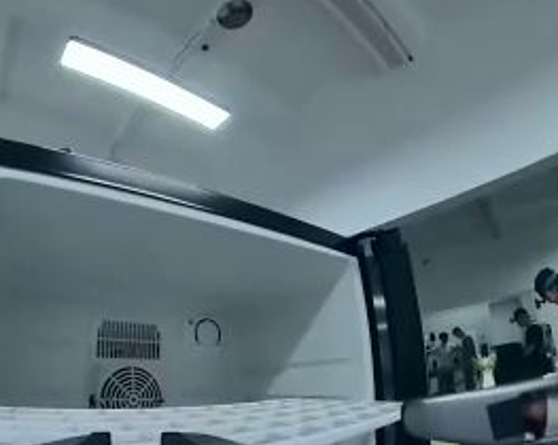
what depth is point column 332, row 121 at
Answer in a sentence.
It's 3.20m away.
Compute the depth of point column 15, row 66 in camera coordinates. Tell me briefly.
About 2.08m from the camera.
i need the depth for point column 340, row 62
Tell me briefly.
Close to 2.96m.
